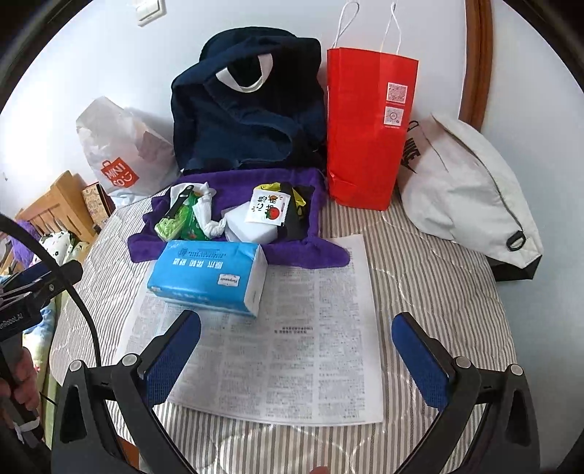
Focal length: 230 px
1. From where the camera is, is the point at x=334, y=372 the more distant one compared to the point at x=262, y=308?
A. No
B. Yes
A
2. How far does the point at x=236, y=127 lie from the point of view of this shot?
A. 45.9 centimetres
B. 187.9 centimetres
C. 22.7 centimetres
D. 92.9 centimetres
A
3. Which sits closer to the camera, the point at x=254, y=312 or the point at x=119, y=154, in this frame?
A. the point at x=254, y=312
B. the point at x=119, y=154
A
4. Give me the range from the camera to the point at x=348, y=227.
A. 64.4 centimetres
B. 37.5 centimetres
B
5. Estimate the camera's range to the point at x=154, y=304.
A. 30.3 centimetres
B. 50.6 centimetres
A
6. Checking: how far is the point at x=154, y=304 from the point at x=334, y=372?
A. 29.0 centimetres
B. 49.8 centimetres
A
